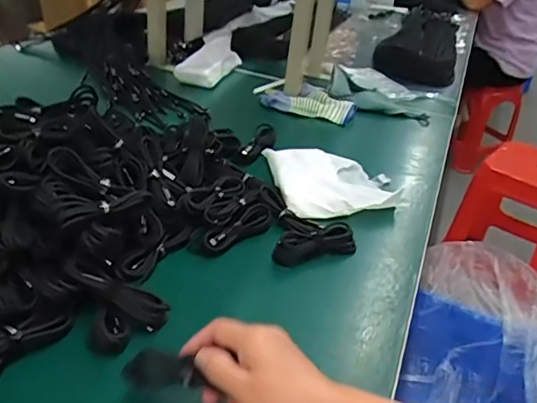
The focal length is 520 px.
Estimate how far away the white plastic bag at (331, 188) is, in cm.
78.4
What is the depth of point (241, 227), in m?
0.652
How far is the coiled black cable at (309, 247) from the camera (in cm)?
64.6
